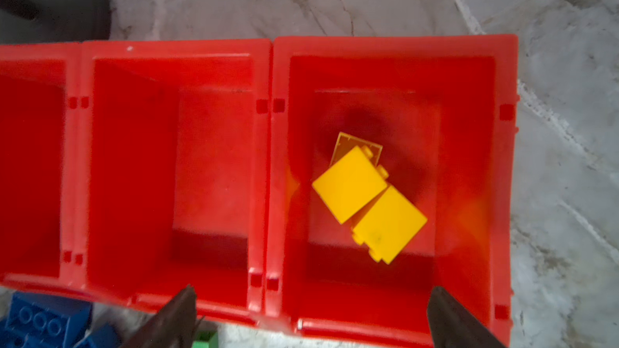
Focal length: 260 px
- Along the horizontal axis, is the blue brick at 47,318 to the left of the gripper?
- yes
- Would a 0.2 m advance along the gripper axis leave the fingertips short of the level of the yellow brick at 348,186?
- no
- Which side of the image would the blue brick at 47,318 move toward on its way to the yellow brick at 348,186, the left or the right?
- right
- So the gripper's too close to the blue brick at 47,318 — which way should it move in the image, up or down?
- up
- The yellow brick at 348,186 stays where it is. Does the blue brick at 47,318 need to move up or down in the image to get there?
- up
